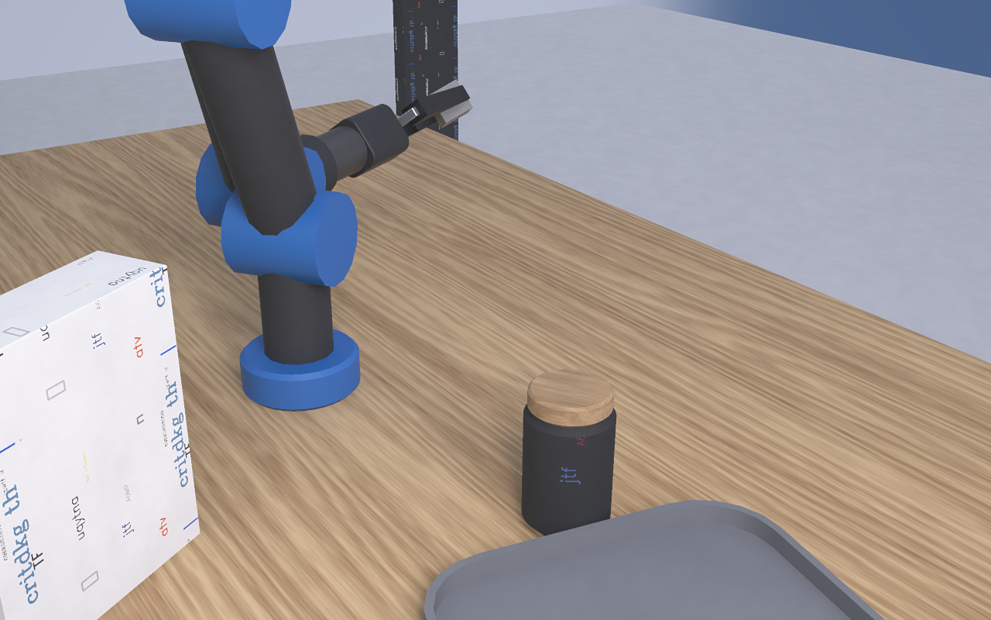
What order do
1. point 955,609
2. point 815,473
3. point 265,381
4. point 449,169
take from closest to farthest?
point 955,609 → point 815,473 → point 265,381 → point 449,169

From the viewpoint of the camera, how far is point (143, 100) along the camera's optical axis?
4.489 meters

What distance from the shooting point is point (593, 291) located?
117.6cm

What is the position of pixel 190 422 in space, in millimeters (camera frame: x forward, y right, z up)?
(926, -252, -93)

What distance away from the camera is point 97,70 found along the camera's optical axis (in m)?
4.973

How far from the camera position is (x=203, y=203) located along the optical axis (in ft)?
3.165

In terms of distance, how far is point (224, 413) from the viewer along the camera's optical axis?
940mm

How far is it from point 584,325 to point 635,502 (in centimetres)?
30.4

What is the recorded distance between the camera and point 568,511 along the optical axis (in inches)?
30.16

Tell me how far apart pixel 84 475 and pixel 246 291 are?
1.690 ft

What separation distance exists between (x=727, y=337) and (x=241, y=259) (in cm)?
46.7

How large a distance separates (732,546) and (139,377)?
16.16 inches

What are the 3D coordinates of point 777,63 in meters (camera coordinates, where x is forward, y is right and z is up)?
(5.196, 1.308, 1.143)

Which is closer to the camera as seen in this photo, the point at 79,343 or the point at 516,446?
the point at 79,343

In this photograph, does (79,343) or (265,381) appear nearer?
(79,343)

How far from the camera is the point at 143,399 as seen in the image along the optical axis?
2.315 ft

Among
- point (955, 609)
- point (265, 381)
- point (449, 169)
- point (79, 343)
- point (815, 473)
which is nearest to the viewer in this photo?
point (79, 343)

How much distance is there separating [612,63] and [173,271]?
4.198 meters

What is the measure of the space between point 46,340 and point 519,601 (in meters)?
0.328

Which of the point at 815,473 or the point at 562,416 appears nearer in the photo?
the point at 562,416

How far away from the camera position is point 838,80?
4.877m

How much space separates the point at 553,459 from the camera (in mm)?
751

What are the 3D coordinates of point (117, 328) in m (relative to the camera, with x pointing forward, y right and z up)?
(0.672, -0.227, -0.011)
